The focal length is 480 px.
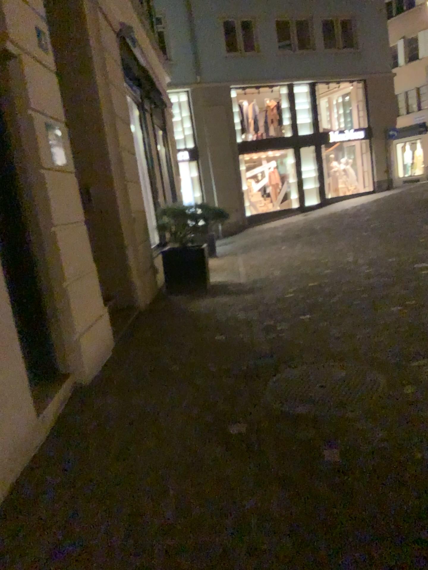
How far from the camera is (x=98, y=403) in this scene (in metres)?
2.93

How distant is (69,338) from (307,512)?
2049 mm

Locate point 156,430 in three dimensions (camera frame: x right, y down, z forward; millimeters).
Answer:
(-303, 805, 2545)

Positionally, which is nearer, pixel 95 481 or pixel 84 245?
pixel 95 481

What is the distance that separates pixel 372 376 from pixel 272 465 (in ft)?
3.25

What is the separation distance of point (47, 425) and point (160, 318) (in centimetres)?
232

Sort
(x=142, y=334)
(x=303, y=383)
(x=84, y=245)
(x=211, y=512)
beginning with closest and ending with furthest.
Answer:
(x=211, y=512), (x=303, y=383), (x=84, y=245), (x=142, y=334)

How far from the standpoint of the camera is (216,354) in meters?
3.64

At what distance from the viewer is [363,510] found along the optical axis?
70.2 inches

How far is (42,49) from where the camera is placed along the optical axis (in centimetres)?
328

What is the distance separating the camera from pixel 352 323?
382 centimetres

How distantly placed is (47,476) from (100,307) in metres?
1.73

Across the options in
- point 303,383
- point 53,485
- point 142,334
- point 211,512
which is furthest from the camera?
point 142,334

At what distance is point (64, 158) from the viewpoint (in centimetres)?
332

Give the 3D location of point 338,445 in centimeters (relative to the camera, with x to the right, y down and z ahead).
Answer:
(58, 77, 221)

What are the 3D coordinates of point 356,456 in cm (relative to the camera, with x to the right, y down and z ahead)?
(63, 78, 210)

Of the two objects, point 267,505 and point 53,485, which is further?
point 53,485

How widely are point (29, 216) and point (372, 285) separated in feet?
10.7

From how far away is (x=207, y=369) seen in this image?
3340 millimetres

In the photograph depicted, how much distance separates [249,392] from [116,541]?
51.3 inches

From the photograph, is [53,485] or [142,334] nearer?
[53,485]

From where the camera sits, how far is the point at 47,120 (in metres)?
3.21

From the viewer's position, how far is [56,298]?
3.23 meters
